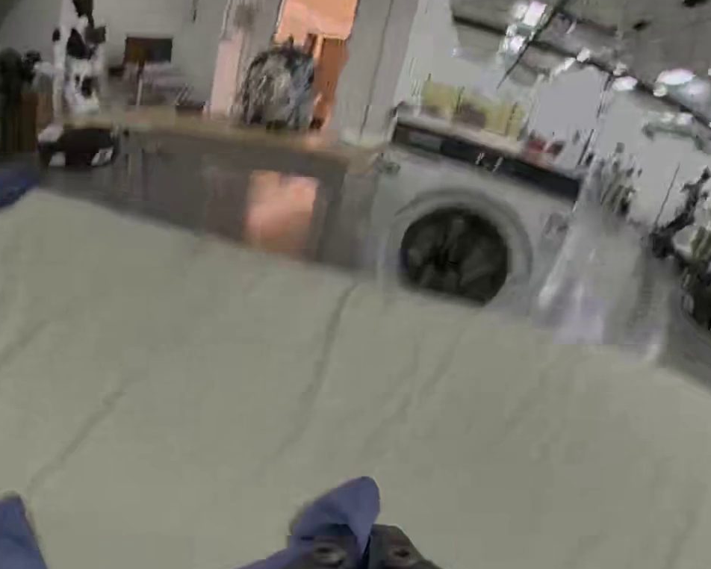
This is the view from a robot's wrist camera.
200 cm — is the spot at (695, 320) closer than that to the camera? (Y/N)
N
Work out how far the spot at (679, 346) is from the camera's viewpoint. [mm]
2596 mm
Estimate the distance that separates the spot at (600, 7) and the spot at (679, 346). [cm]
641.7 cm
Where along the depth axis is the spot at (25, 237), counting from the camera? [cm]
67.7 cm
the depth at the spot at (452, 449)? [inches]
17.3 in
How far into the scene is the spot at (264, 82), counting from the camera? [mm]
1194 mm
